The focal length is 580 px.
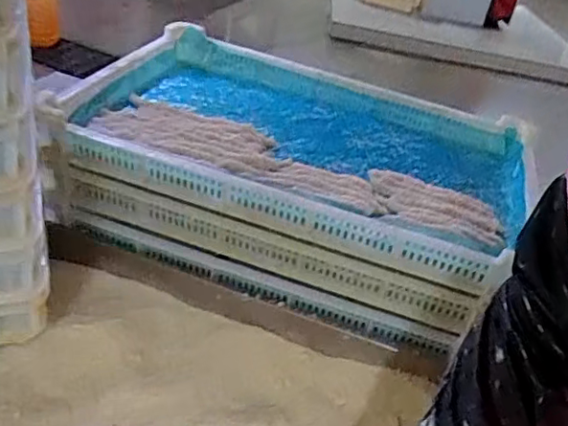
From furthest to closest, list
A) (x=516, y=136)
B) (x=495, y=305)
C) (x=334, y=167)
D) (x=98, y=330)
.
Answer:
(x=516, y=136), (x=334, y=167), (x=98, y=330), (x=495, y=305)

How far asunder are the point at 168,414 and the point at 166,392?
27mm

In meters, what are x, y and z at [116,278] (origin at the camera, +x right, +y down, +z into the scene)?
(-0.210, 0.082, 0.733)

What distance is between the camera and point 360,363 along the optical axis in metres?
0.683

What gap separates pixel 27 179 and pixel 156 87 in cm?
42.6

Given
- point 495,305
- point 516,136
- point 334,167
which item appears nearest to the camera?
point 495,305

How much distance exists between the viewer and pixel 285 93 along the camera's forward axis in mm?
937

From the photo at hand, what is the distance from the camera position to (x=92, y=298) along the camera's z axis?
0.703 m

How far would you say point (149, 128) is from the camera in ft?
2.476

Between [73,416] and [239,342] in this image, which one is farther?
[239,342]

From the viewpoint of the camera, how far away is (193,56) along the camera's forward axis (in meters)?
0.989

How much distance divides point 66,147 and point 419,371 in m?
0.480

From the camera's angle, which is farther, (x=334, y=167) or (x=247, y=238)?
(x=334, y=167)

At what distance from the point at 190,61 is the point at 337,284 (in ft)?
1.668

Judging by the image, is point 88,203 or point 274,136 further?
point 274,136

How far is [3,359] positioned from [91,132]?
0.860ft

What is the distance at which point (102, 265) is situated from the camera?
0.742m

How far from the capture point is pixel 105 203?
2.332ft

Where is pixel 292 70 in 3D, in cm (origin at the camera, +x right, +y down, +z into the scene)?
(1.5, -23.8, 97.9)

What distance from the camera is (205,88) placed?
921 millimetres

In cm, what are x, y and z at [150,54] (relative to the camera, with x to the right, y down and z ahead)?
(-21.0, -25.1, 93.1)

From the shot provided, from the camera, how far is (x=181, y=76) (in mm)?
945

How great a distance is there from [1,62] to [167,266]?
35.6 cm
